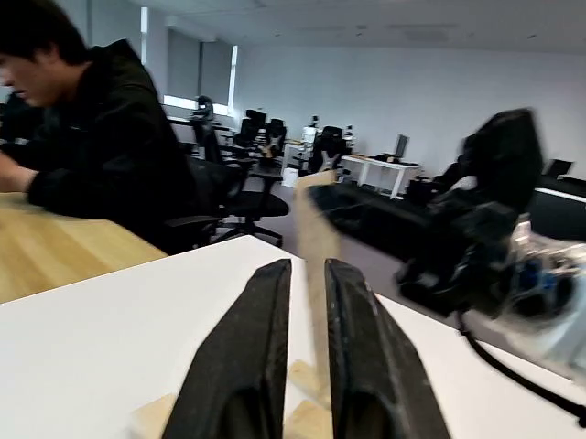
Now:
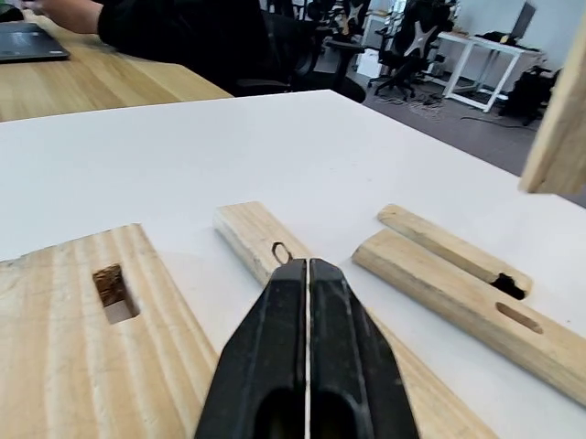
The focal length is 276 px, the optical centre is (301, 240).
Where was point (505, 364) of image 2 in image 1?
out of view
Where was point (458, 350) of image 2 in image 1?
out of view
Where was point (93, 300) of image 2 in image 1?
out of view
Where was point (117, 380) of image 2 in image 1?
out of view
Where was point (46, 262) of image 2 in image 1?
out of view
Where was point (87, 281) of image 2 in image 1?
out of view
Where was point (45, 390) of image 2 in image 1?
out of view
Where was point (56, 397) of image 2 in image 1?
out of view
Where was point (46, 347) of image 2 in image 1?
out of view
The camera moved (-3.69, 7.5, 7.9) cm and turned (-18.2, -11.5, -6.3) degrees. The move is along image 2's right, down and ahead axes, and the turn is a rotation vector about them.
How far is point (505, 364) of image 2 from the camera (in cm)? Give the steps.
In image 1: out of view, so can't triangulate
Estimated depth ≈ 17.7 cm
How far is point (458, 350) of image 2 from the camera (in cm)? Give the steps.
In image 1: out of view, so can't triangulate
Estimated depth ≈ 17.9 cm
